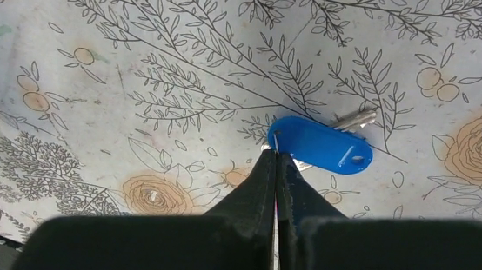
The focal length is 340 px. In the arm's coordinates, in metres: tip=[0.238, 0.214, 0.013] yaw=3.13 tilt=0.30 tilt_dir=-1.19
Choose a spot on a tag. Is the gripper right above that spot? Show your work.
Tag: pixel (334, 150)
Going straight down, the gripper lands at: (279, 144)
Gap right in the picture ≈ 0.024 m
Gap up in the picture ≈ 0.003 m
Picture right, in the arm's axes = (cos(yaw), sin(yaw)) = (cos(3.13), sin(3.13)) = (-1.000, 0.012)
Picture up, in the arm's axes = (-sin(yaw), cos(yaw)) = (-0.012, -1.000)
Move = gap right × picture right + gap up × picture up = 0.024 × (-1.000, 0.012) + 0.003 × (-0.012, -1.000) = (-0.024, -0.003) m
Target = tip + move = (0.238, 0.214) + (-0.024, -0.003) = (0.214, 0.211) m
Distance to move = √((-0.024)² + (-0.003)²) = 0.024 m
Lined up (within 0.02 m)? 0.024 ≥ 0.02, so no
